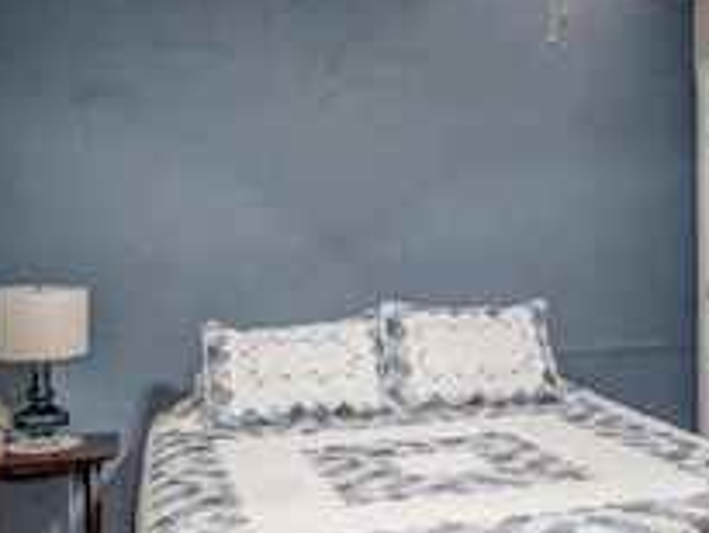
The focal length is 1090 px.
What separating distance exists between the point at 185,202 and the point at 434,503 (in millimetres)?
2001

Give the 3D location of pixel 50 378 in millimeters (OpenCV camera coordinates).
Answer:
(-1032, 388, 4152)

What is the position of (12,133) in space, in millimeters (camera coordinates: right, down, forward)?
(-1161, -473, 4121)

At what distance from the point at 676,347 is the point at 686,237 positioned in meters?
0.48

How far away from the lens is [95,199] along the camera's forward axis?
13.7ft

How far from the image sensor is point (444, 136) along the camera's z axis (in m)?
4.39

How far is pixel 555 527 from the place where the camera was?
2.35 m

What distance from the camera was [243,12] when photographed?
4.24 m

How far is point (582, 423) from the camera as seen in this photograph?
133 inches

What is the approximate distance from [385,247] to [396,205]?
0.17 meters

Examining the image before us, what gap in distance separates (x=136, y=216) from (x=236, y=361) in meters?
0.79

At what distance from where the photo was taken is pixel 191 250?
425cm

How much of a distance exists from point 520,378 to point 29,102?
198cm

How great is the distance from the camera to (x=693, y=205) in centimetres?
458

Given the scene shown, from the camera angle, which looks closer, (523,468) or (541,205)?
(523,468)

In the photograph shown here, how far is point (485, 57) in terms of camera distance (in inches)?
173

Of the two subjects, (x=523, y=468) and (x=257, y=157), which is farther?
(x=257, y=157)

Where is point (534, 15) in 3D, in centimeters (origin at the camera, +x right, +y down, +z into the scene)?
(74, -104, 442)

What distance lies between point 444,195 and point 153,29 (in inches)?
49.0

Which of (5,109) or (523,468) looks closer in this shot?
(523,468)

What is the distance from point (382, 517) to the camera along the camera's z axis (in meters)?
2.51
